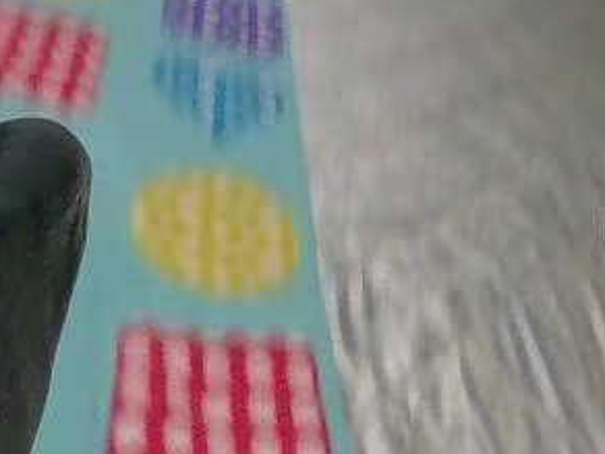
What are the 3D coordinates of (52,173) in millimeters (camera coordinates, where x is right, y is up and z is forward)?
(-27, 6, 89)

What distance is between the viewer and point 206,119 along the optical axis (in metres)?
0.74

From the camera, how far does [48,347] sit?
91 millimetres

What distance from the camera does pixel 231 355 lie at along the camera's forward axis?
0.56 metres

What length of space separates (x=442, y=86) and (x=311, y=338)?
45.2 cm

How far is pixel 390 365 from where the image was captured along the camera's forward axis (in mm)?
603

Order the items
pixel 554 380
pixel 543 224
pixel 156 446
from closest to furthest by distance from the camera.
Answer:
pixel 156 446 → pixel 554 380 → pixel 543 224

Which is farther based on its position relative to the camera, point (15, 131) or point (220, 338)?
point (220, 338)

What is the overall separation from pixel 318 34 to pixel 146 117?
11.80 inches

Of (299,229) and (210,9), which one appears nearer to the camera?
(299,229)

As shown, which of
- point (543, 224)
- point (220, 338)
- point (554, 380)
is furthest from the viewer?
point (543, 224)

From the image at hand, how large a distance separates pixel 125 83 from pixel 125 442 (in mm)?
353

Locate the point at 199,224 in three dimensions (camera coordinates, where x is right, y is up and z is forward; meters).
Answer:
(-0.077, 0.002, 0.636)

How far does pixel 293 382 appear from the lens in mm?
558

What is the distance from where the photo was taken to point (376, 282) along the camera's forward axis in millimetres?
660

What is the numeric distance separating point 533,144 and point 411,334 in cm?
37.2

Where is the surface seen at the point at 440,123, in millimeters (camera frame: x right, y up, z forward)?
(145, 109, 882)

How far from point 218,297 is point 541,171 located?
1.427 ft

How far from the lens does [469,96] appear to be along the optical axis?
951 mm

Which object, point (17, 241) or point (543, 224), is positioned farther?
point (543, 224)

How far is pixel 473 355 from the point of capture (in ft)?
2.09

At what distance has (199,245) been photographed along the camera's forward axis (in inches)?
24.44

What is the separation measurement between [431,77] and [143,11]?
0.34m
